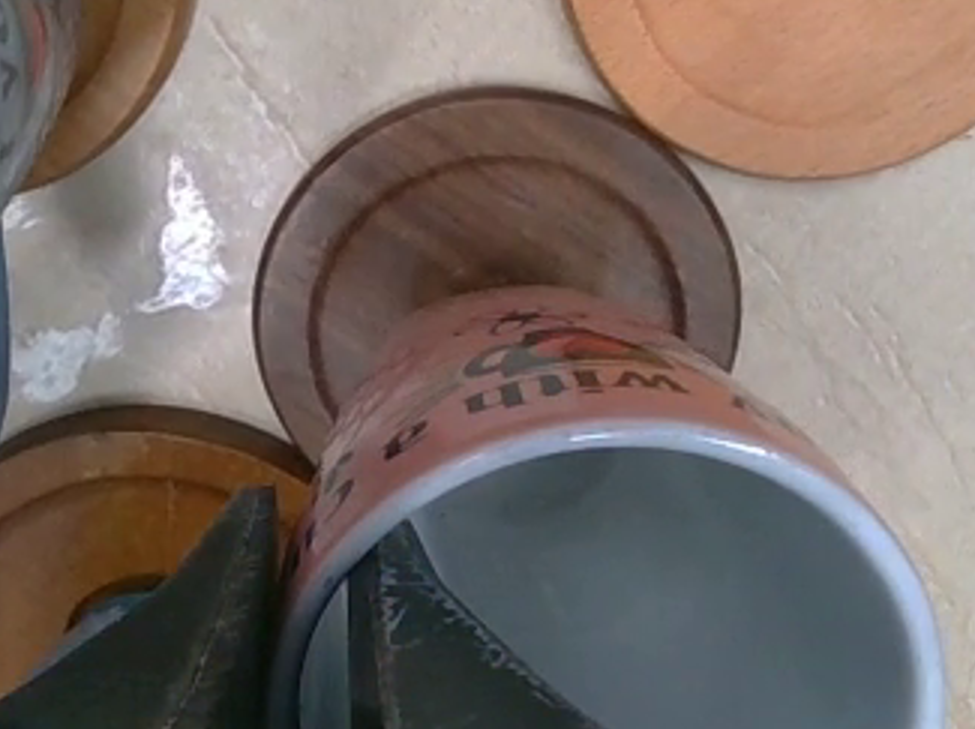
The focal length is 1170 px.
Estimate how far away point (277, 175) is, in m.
0.213
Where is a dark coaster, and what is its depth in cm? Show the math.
Location: (490, 226)
Endpoints: (253, 302), (709, 200)
Size in the image = sqrt((709 - 253)^2 + (302 - 200)^2) = 467 px
Physical size: about 8.4 cm
Distance = focal length * physical size / size in the image = 1170 * 8.4 / 467 = 21.0 cm
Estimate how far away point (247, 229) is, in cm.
21.7
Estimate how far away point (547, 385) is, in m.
0.120
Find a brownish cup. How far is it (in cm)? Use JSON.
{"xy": [610, 550], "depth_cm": 17.9}
